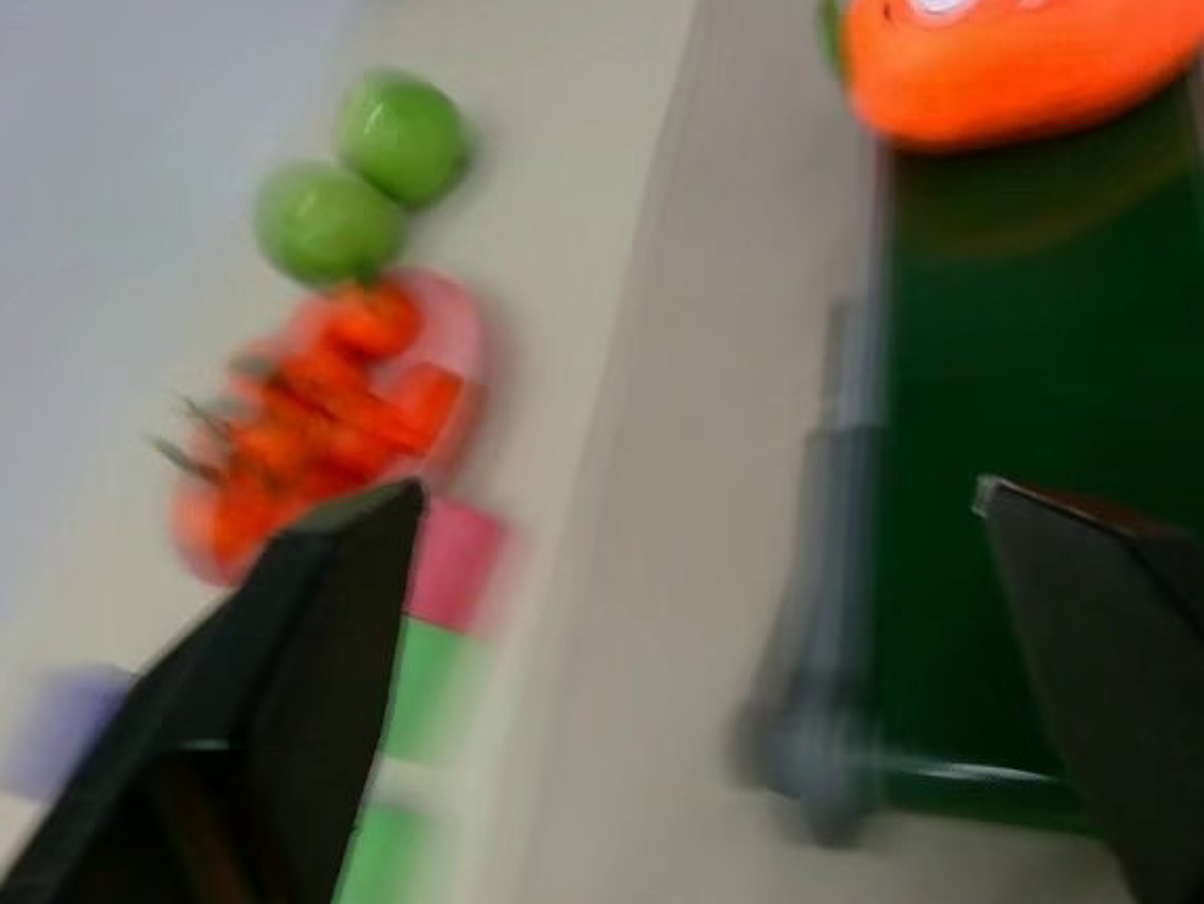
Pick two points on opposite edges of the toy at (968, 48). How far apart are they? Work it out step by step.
Physical size ≈ 9.0 cm
Opposite edges: (843, 48), (1200, 48)
Size in pixels = 1200 − 843 = 357 px
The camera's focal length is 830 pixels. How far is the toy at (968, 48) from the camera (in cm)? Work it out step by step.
Distance = focal length × physical size / size in pixels = 830 × 9.0 / 357 = 20.9 cm
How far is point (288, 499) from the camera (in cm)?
34.7
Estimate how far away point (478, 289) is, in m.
0.413
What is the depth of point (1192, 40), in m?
0.204
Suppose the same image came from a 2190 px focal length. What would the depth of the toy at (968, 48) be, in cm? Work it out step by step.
Distance = focal length × physical size / size in pixels = 2190 × 9.0 / 357 = 55.2 cm
